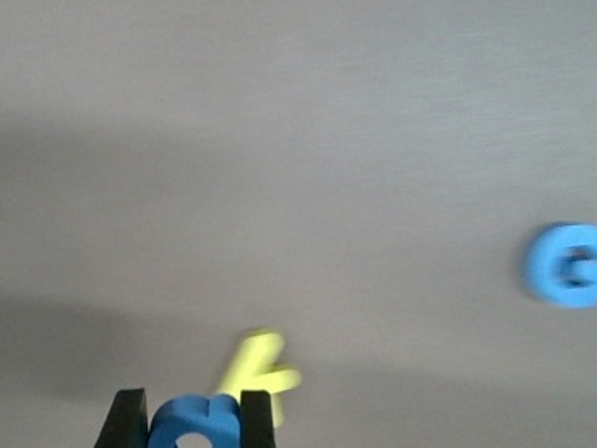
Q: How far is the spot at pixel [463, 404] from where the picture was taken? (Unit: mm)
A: 254 mm
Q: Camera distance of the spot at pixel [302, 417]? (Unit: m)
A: 0.246 m
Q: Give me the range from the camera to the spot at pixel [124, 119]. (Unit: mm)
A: 218 mm
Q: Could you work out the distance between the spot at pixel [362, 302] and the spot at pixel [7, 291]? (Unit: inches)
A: 5.2 in
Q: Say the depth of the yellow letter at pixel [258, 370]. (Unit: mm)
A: 231 mm
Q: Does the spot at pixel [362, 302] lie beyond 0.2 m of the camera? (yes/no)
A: yes
